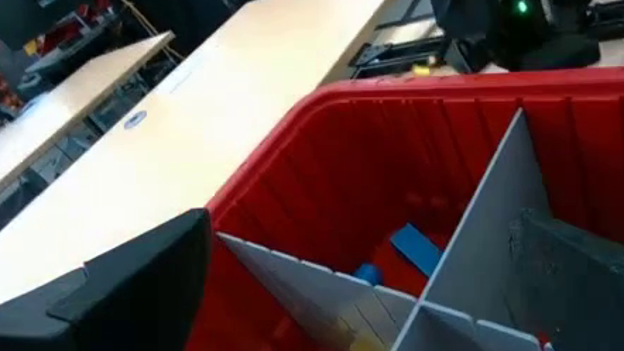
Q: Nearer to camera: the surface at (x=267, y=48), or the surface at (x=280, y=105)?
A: The surface at (x=280, y=105).
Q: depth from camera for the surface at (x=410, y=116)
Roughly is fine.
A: 16 inches.
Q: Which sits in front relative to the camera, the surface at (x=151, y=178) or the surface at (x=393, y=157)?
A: The surface at (x=393, y=157).
